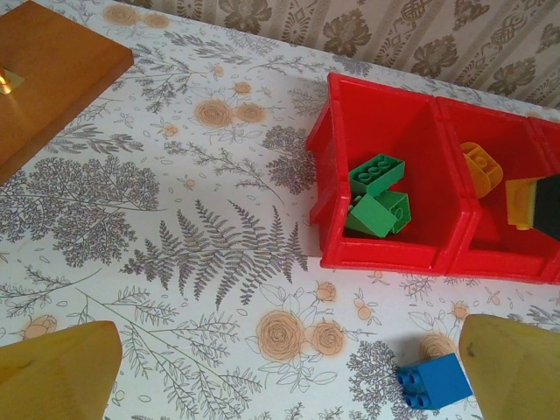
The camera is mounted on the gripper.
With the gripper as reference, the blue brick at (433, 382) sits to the right.
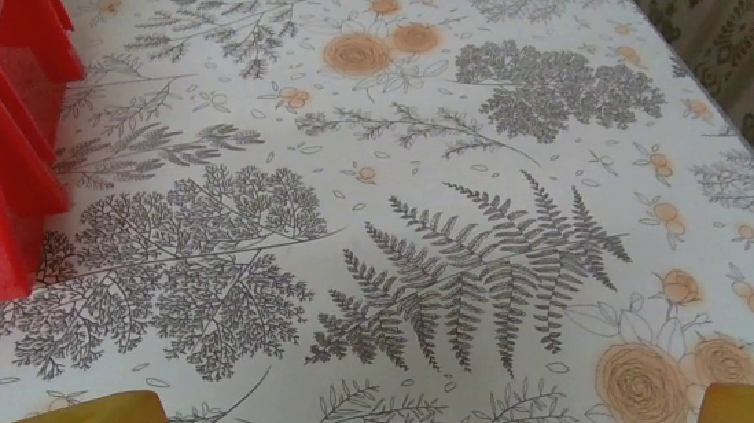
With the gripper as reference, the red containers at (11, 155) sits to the left.
